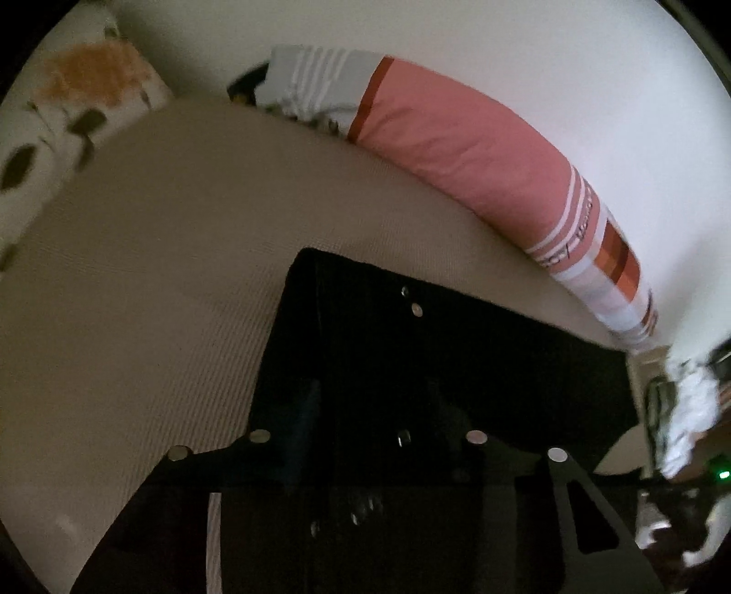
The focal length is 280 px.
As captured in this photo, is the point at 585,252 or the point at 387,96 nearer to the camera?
the point at 387,96

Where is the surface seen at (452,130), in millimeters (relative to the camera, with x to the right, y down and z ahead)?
(101, -208, 271)

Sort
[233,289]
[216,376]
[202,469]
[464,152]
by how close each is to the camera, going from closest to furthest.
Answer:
[202,469] < [216,376] < [233,289] < [464,152]

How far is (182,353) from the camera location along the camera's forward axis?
0.444 ft

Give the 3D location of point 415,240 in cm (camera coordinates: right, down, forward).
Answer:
(4.7, -6.7, 26.6)

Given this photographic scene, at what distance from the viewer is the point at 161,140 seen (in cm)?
19.0

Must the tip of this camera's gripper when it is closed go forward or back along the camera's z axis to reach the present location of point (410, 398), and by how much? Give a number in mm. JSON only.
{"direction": "forward", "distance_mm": 38}

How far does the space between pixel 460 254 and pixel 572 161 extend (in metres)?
0.28

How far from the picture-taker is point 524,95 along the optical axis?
0.837ft

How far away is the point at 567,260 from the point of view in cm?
33.8

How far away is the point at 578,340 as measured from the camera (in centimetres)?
34.6

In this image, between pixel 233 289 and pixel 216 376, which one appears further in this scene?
pixel 233 289

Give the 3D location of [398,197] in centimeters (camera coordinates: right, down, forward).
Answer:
(3.5, -12.3, 29.1)

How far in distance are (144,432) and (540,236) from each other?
456 millimetres

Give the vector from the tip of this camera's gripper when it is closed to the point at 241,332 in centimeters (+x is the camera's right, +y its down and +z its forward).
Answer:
(-7.5, -2.1, 2.7)

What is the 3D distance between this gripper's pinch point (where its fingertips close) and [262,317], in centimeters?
8.0

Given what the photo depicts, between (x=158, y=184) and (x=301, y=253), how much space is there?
0.492ft

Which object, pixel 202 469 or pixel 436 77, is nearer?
pixel 202 469

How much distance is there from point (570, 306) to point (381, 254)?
1.220ft

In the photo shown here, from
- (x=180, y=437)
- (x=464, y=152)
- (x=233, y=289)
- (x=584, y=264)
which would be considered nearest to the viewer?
(x=180, y=437)

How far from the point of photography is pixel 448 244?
11.42 inches

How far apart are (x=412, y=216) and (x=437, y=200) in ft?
0.22

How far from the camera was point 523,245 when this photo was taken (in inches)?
14.09

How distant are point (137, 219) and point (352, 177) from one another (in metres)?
0.21

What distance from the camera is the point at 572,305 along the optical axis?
397 mm

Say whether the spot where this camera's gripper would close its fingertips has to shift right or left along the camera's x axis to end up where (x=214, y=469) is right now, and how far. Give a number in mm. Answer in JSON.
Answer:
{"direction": "left", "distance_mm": 43}

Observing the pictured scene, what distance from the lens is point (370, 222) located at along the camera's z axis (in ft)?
0.82
